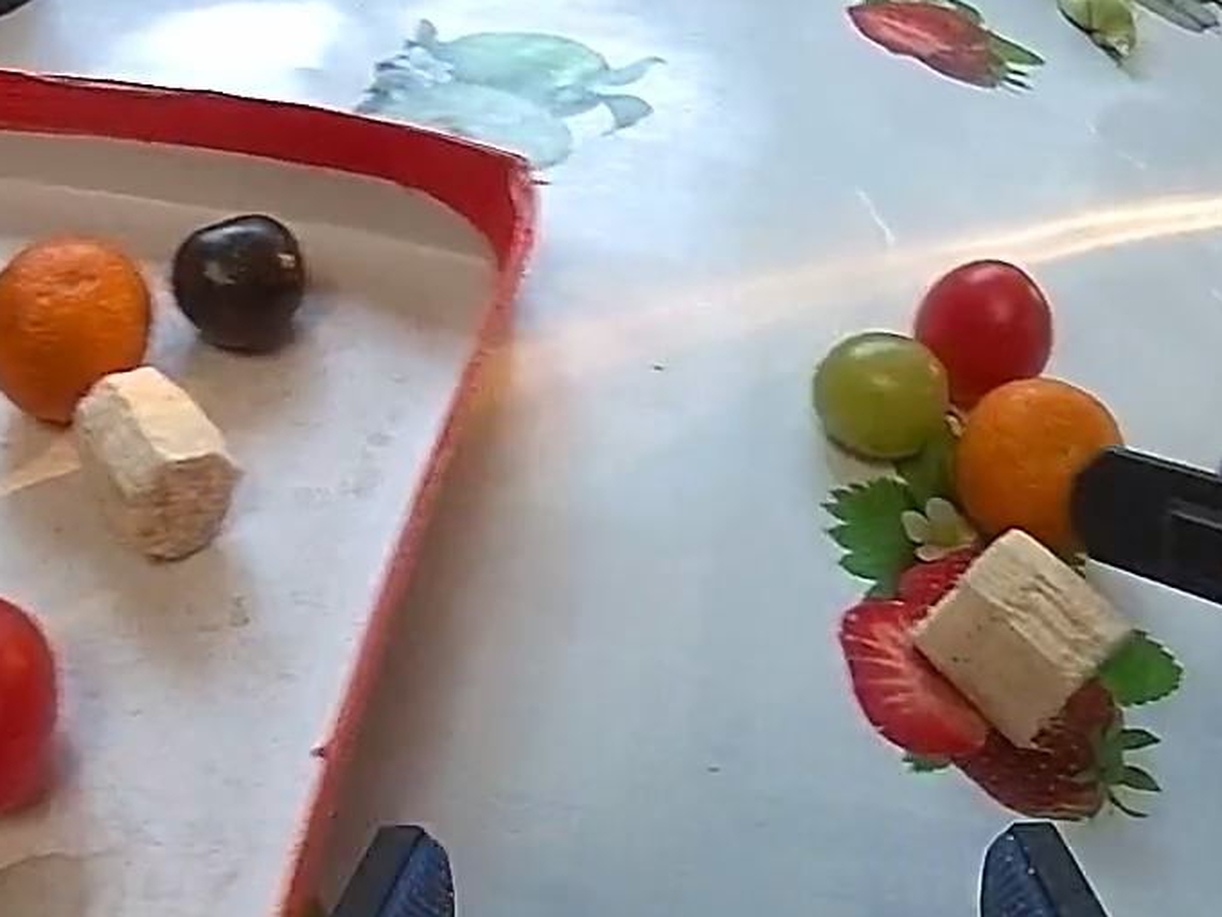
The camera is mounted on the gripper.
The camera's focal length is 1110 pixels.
Quick one: depth of the green tomato at x=883, y=389?
1. 4.4 cm
2. 12.9 cm
3. 22.0 cm
4. 7.6 cm
3
Planning a pinch grasp on the green tomato at x=883, y=389: how wide is it?
1. 2.8 cm
2. 1.3 cm
3. 6.1 cm
4. 0.6 cm
1
